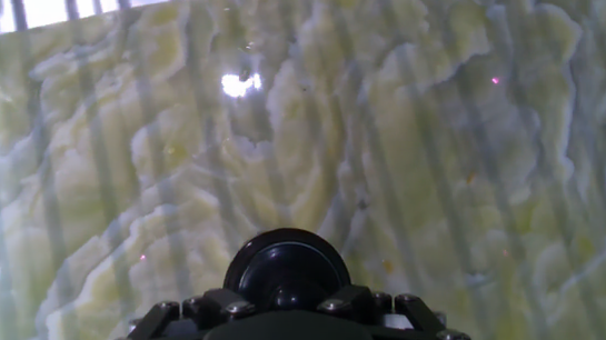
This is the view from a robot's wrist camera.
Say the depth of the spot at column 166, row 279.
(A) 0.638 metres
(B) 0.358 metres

(B)

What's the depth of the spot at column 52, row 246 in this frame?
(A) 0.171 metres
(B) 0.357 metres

(B)

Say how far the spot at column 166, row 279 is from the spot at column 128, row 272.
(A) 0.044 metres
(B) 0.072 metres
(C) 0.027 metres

(C)

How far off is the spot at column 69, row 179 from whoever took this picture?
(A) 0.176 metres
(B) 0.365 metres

(B)

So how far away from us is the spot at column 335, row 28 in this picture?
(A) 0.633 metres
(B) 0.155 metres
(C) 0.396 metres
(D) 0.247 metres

(C)

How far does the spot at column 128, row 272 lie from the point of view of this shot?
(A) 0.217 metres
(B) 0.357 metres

(B)

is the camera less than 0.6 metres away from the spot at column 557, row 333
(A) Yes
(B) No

(A)

